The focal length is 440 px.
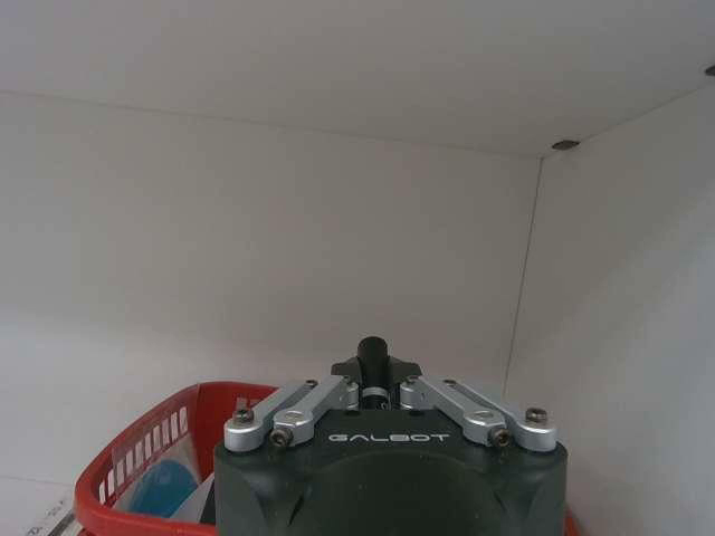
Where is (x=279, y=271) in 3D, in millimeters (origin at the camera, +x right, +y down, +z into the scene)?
(-62, 1, 379)

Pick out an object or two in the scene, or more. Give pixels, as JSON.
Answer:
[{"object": "basket", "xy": [135, 470]}]

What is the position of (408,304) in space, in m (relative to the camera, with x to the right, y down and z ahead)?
(0.049, 0.028, 0.377)

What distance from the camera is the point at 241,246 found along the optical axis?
0.377 m

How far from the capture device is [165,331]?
38.5cm

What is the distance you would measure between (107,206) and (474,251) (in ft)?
1.040

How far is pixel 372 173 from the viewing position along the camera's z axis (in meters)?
0.369

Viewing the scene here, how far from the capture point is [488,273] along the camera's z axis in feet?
1.224

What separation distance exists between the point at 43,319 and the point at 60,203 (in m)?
0.104

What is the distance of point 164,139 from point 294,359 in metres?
0.219

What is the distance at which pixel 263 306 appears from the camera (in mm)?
382

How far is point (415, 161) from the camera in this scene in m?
0.368

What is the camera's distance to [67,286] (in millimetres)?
381

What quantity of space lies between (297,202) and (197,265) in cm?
10.3

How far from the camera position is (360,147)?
1.207 ft
